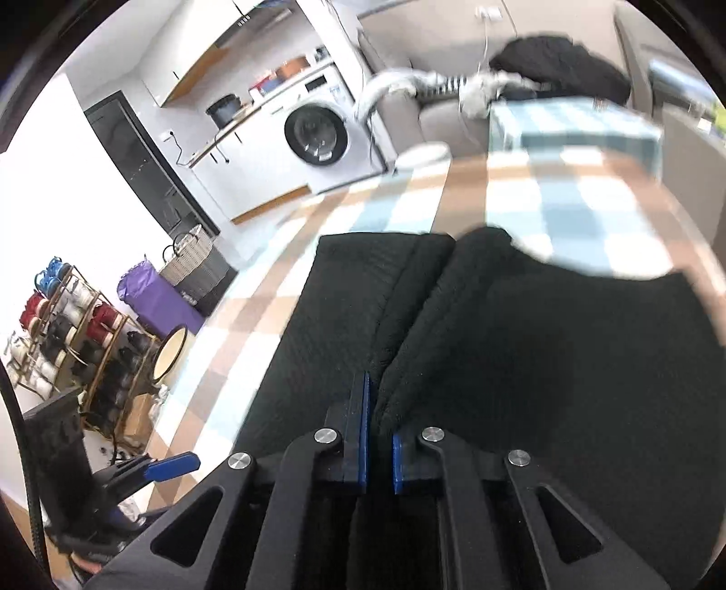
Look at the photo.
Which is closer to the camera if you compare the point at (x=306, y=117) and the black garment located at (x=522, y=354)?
the black garment located at (x=522, y=354)

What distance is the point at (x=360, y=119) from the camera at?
1456 mm

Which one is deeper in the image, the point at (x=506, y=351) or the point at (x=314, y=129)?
the point at (x=314, y=129)

